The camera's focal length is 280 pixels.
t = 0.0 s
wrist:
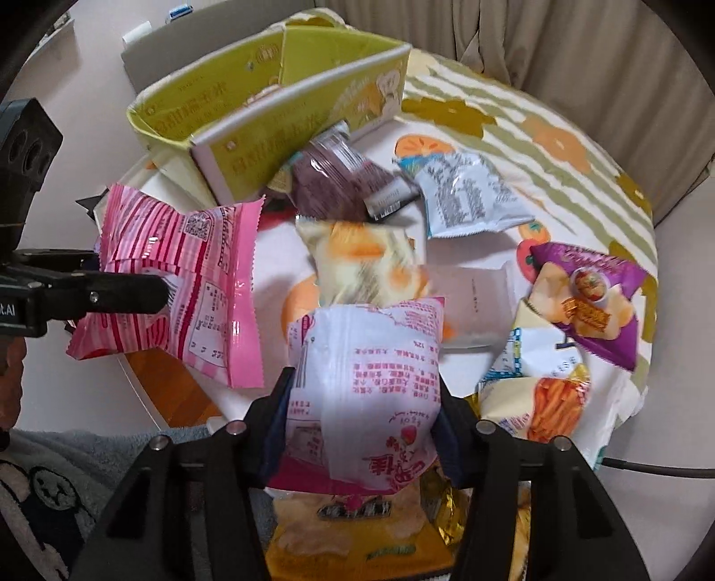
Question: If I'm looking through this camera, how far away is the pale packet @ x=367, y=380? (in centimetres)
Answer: Estimated at 8.5 cm.

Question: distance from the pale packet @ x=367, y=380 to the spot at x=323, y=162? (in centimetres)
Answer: Around 17.3 cm, point to point.

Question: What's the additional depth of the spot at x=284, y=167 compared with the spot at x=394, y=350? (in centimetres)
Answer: Depth difference is 11.2 cm.

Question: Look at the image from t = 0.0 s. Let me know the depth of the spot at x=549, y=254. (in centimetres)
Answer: Roughly 19.0 cm.

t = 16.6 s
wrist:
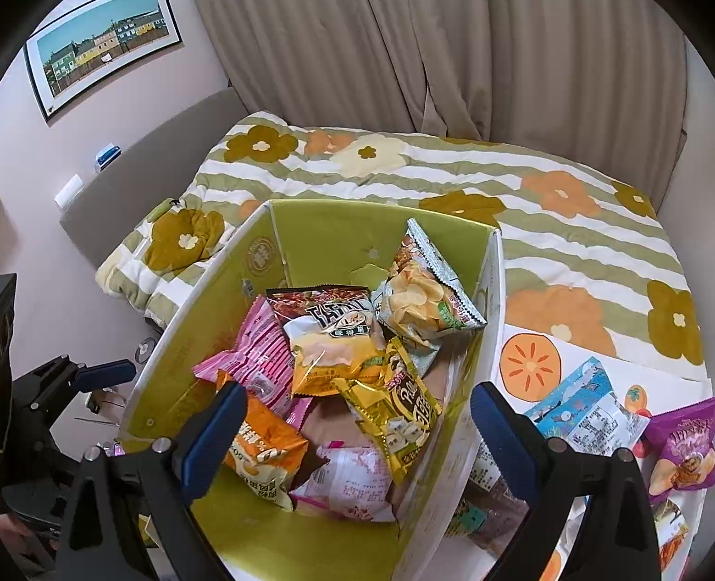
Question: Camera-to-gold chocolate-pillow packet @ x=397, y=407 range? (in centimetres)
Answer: Maybe 17.4 cm.

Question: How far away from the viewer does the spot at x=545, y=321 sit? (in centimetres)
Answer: Looks like 47.4 cm.

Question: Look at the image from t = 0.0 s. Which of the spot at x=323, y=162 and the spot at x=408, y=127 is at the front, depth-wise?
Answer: The nearer one is the spot at x=323, y=162.

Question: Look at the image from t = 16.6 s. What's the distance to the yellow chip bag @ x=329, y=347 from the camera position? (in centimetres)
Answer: The depth is 23.5 cm.

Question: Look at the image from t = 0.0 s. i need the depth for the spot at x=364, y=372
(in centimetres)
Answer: It's about 8.7 cm away.

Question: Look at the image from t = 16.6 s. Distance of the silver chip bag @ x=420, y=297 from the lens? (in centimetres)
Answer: Around 23.7 cm.

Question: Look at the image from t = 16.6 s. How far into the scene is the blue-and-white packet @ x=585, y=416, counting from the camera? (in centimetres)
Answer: Close to 16.6 cm.

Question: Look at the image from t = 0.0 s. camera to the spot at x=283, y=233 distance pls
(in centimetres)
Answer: 24.9 cm or so.

